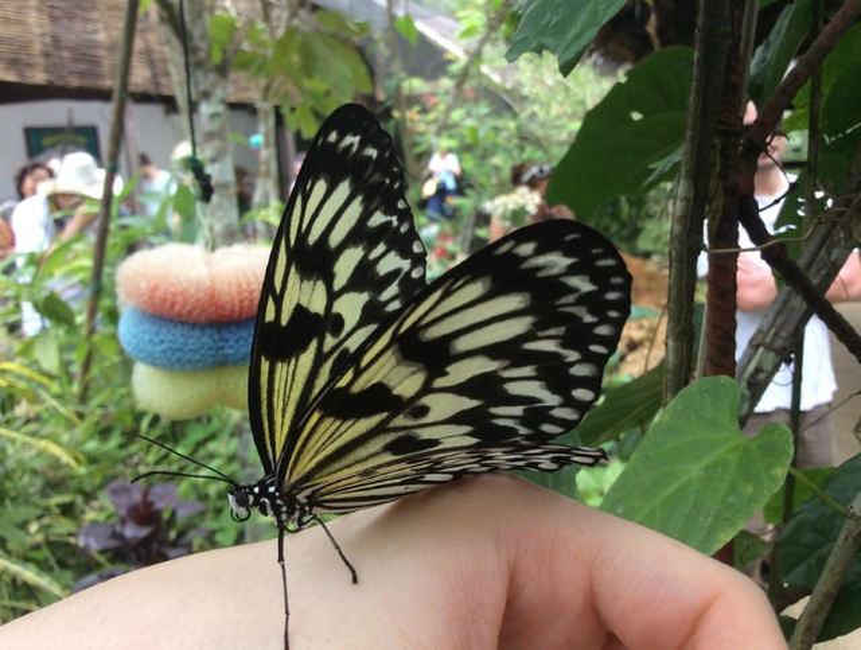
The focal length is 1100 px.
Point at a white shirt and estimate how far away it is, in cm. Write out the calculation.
Pixel: (813, 338)
Endpoints: (756, 198), (807, 408)
Size in pixels = sqrt((807 - 756)^2 + (408 - 198)^2) = 216 px
Physical size: about 63.3 cm
Depth = focal length * physical size / size in pixels = 1100 * 63.3 / 216 = 322.4 cm
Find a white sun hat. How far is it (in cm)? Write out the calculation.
Pixel: (78, 178)
Endpoints: (39, 183), (120, 178)
Size in pixels = sqrt((120 - 39)^2 + (183 - 178)^2) = 81 px
Physical size: about 31.9 cm
Depth = focal length * physical size / size in pixels = 1100 * 31.9 / 81 = 433.2 cm
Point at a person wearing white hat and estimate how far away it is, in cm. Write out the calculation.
Pixel: (51, 207)
Endpoints: (22, 329), (85, 152)
Size in pixels = sqrt((85 - 22)^2 + (329 - 152)^2) = 188 px
Physical size: about 73.2 cm
Depth = focal length * physical size / size in pixels = 1100 * 73.2 / 188 = 428.3 cm
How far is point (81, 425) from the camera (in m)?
3.46
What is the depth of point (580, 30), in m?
1.64
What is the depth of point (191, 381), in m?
2.51
